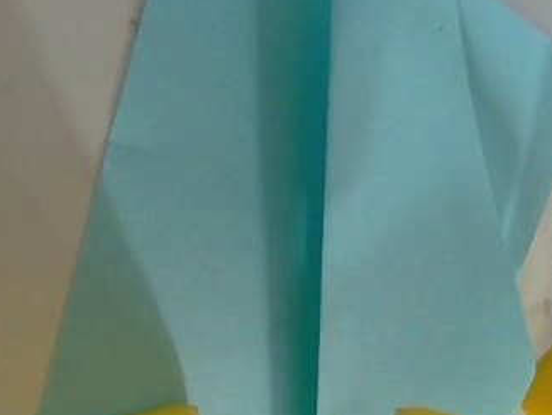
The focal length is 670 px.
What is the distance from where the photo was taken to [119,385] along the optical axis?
0.081m

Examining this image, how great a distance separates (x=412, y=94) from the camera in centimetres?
9.3

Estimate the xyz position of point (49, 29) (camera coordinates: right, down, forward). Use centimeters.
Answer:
(-2.1, -1.7, 6.3)

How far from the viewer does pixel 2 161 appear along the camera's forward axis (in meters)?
0.064

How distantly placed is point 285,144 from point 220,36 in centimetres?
1.7

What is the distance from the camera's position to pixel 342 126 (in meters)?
0.088

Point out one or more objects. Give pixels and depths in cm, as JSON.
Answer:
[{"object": "plane", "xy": [403, 221], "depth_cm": 10.1}]

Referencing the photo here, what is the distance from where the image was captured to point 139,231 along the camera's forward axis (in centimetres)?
7.6

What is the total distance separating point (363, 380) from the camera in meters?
0.108

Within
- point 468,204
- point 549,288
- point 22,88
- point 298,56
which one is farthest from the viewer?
point 549,288

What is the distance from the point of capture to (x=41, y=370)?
0.073m

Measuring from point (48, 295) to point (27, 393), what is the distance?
0.012m

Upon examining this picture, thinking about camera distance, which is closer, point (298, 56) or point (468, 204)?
point (298, 56)

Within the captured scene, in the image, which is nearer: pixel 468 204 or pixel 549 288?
pixel 468 204

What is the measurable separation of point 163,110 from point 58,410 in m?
0.036

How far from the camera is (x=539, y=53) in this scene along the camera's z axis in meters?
0.119

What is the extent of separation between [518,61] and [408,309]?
0.047 metres

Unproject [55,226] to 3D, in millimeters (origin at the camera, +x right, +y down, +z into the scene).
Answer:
(-23, 2, 69)
